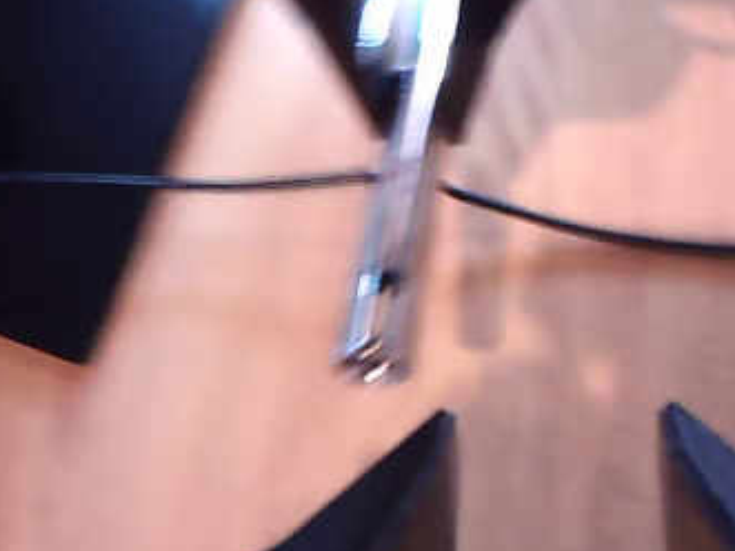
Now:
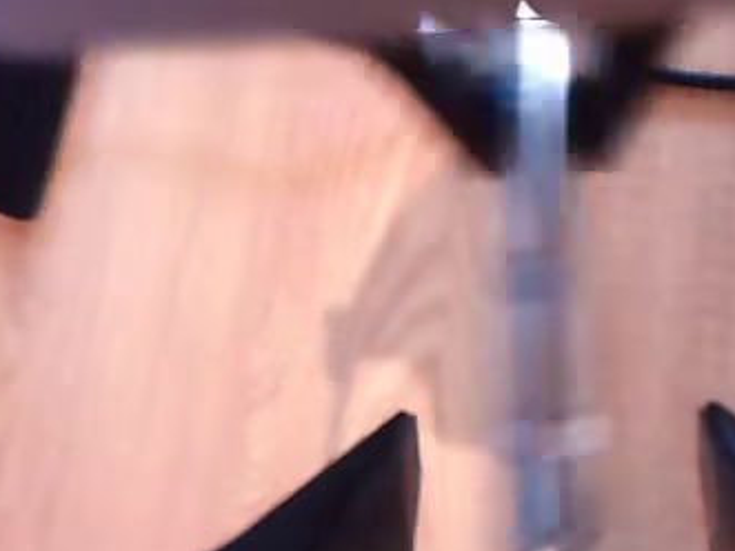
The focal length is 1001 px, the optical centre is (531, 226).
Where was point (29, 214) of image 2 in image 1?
[83, 360]
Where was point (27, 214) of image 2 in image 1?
[81, 360]
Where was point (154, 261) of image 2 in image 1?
[196, 402]
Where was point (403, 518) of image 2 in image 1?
on the gripper
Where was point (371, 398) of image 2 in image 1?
hidden
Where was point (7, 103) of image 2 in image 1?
[76, 261]
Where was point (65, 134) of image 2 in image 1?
[125, 289]
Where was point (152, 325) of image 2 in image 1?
[189, 461]
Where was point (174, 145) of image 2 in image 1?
[222, 299]
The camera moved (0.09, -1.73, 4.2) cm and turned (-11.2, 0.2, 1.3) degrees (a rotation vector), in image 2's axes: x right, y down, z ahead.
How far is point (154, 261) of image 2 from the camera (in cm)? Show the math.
In image 1: (196, 402)
Lens distortion: small
With the camera's turn undone = (196, 402) rotated by (11.2, -0.2, -1.3) degrees = (199, 212)
Parallax in y = 212 − 261 = -49 px
Pixels from centre = 212 − 226 = -14 px
Depth = (focal length × move down − pixels from centre × move ahead) ÷ parallax = (1001 × (-1.73) − (-14) × 4.2) ÷ (-49) = (-1731.73 − (-58.8)) ÷ (-49) = -1672.93 ÷ (-49) = 34.1 cm
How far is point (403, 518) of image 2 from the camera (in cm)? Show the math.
In image 1: it moves with the camera, so can't triangulate
Estimated depth ≈ 11.8 cm
